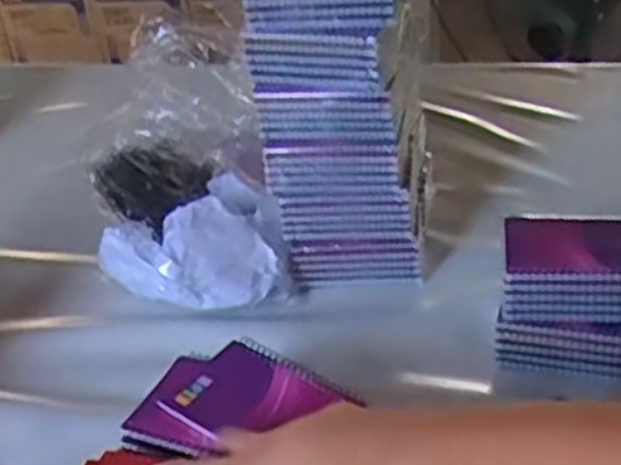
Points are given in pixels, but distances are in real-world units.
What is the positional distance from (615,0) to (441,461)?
1.641m

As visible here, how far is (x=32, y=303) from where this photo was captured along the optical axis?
873 mm

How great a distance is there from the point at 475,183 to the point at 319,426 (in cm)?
60.6

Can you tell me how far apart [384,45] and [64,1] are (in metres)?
1.569

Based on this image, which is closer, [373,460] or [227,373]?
[373,460]

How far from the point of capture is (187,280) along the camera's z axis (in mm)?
791

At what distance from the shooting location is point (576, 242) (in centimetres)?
68.8

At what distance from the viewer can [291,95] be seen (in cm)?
74.8

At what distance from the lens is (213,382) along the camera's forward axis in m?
0.607

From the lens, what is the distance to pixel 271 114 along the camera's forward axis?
0.767 m

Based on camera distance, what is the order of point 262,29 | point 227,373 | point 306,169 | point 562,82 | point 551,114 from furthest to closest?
point 562,82
point 551,114
point 306,169
point 262,29
point 227,373

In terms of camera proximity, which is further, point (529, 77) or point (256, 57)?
point (529, 77)

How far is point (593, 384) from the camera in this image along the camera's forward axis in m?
0.702

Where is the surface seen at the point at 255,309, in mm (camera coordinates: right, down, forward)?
(-54, 75, 814)

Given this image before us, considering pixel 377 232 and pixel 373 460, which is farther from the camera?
pixel 377 232

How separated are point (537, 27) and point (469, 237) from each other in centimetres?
107.0

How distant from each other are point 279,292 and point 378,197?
5.39 inches

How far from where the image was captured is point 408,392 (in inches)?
29.27

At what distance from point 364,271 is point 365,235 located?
0.042 m

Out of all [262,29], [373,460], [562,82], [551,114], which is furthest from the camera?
[562,82]

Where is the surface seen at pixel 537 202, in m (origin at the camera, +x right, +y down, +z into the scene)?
(0.265, -0.035, 0.967)

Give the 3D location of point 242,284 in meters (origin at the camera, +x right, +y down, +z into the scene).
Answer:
(-0.066, 0.050, 0.803)

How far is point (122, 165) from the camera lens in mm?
840
